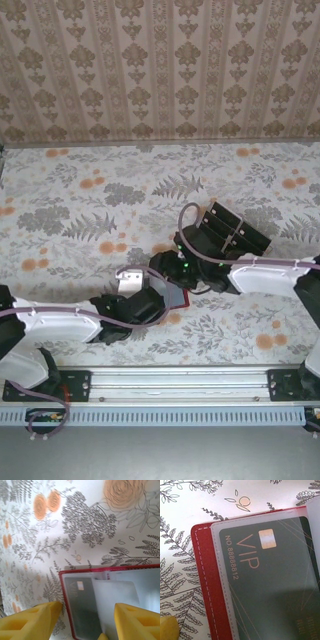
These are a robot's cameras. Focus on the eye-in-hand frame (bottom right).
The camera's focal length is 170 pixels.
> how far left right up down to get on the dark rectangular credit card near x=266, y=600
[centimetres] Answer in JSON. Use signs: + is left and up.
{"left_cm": -0.2, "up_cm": 1.2}
